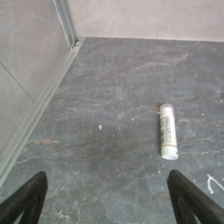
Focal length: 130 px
Is the white labelled tube seen at 168,131 right of the gripper or left of it? right
Tell me how much farther the gripper must advance to line up with the white labelled tube seen at 168,131. (in cm) Roughly is fine. Just the number. 12
